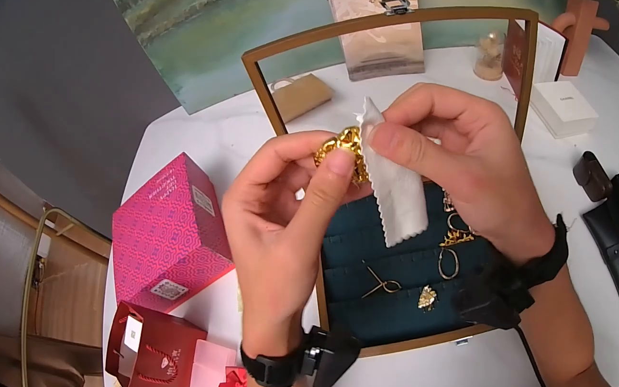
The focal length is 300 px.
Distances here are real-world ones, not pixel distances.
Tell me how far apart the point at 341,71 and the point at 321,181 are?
0.588 m

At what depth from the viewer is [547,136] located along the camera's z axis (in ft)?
1.384

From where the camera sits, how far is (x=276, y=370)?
0.652 feet

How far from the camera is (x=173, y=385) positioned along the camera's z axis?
0.366 metres

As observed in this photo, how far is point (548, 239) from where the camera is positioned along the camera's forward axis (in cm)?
14.2

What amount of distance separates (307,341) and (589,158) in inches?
20.20

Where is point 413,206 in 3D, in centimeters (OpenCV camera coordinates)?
(6.6, 0.8, 18.0)

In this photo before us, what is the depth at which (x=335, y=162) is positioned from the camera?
157 mm

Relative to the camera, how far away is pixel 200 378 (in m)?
0.386

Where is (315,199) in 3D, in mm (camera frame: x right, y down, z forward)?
(3, 3, 154)

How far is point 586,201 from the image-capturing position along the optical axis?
333 millimetres

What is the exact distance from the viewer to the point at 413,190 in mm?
177

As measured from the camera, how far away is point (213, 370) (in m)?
0.390

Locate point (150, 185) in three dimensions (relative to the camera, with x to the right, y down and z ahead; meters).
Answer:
(-0.317, -0.027, 0.524)
